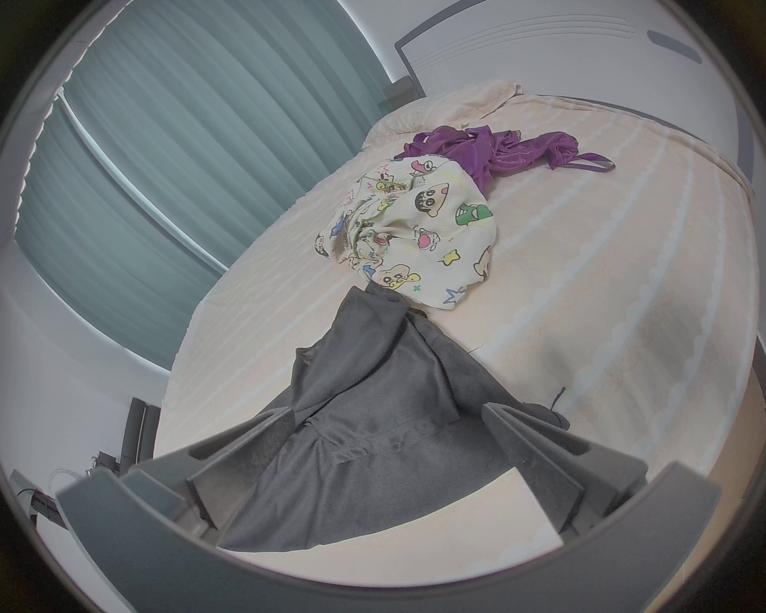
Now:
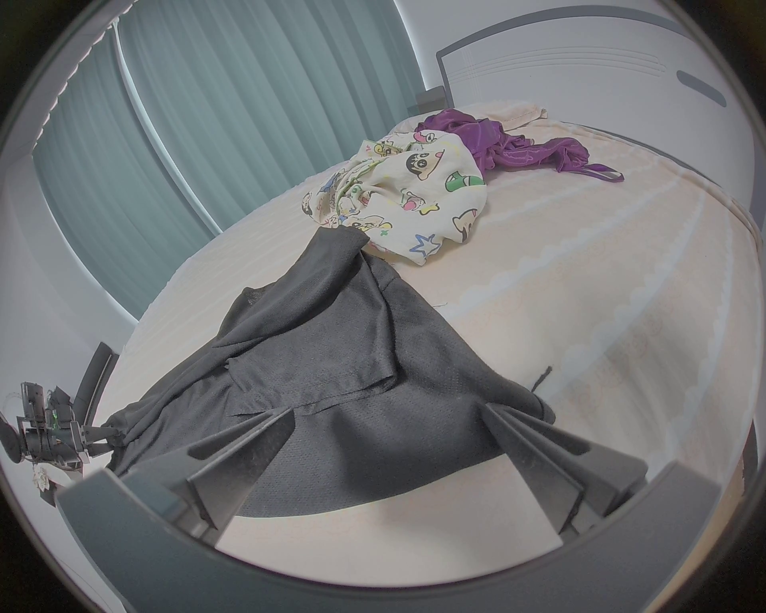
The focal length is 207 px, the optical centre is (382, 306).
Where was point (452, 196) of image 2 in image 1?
[466, 234]
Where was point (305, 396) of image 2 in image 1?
[392, 440]
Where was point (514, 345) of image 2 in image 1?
[537, 374]
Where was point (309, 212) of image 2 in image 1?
[324, 254]
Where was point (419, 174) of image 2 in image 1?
[428, 211]
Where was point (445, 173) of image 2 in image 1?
[453, 208]
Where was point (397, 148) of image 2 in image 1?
[399, 184]
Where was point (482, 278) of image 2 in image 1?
[506, 316]
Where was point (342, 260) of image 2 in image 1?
[394, 328]
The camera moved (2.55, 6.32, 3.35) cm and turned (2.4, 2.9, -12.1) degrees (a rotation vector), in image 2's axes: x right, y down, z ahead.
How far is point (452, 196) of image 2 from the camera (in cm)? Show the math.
In image 1: (466, 234)
Lens distortion: too large to triangulate
Depth by eye ≈ 18.5 cm
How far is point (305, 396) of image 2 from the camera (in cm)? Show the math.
In image 1: (392, 440)
Lens distortion: too large to triangulate
Depth by eye ≈ 12.3 cm
